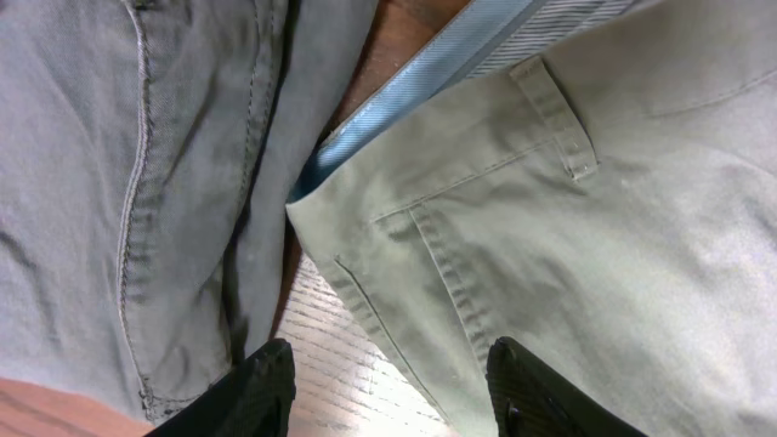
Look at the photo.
(1) Which side would I find the khaki hem at x=548, y=243 on relative to my fingers, left or right? Reply in plain English.
Solution: With the gripper as reference, the khaki hem at x=548, y=243 sits to the right.
(2) Along the approach direction, how far is the khaki hem at x=548, y=243 past the fingertips? Give it in centimeters. Reply in plain English.
Solution: Projected onto the approach axis, the distance from the fingertips to the khaki hem at x=548, y=243 comes to 7.7 centimeters.
